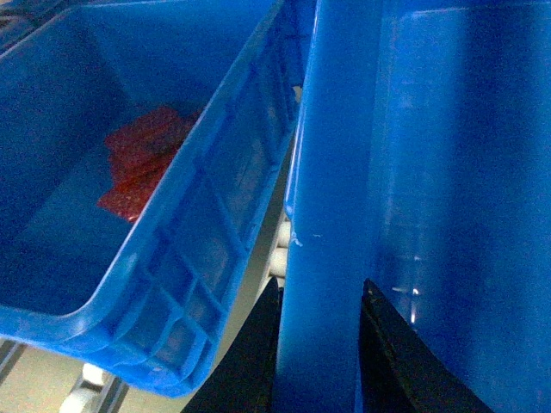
**Question:** Pixel <469, 102> closer than pixel <371, 363>?
**Answer:** no

**Question:** Work out which of pixel <414, 323> and pixel <123, 277> is closer to the camera.
**Answer:** pixel <123, 277>

**Question:** Which one is farther, camera-wise: pixel <167, 381> or pixel <400, 263>?
**Answer:** pixel <167, 381>

**Question:** Range to pixel <506, 249>?
**Answer:** approx. 0.214 meters

